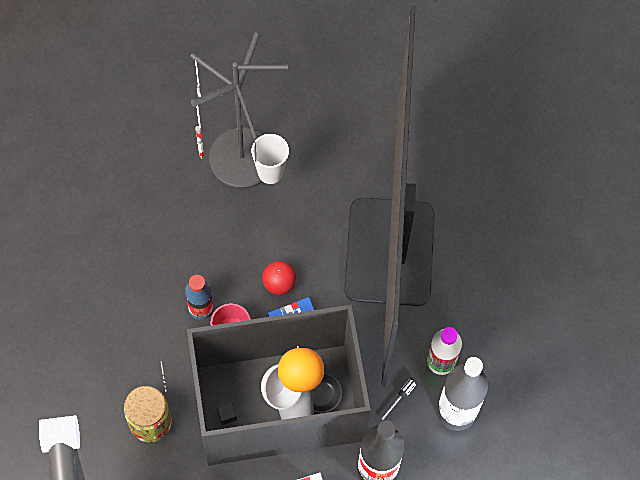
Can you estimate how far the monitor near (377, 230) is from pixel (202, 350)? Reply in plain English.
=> Estimated: 0.45 meters.
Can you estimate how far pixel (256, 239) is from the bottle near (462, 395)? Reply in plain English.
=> Estimated: 0.57 meters.
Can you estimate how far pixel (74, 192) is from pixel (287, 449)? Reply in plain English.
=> Estimated: 0.69 meters.
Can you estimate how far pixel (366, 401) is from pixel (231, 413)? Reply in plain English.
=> Estimated: 0.31 meters.
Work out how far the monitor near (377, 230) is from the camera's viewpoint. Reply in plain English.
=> Close to 3.09 meters.
